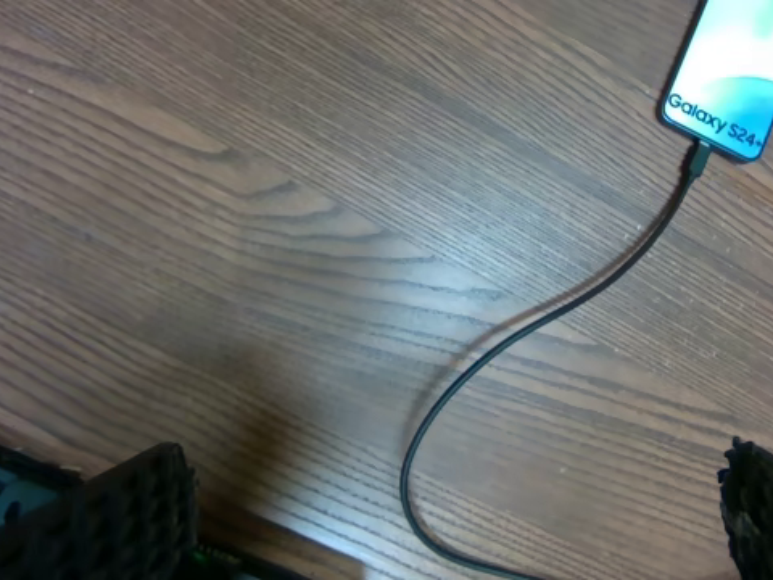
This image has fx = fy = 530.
Input: What's the depth to the phone at pixel column 738, row 63 in cm?
Output: 33.6 centimetres
Input: Which side of the fingers is the phone at pixel column 738, row 63 on, and how far over in cm?
Output: 19.1 centimetres right
Input: In the wrist cam, what up/down offset separates the end effector's pointing axis from the phone at pixel column 738, row 63 in cm?
Output: 5.6 centimetres up
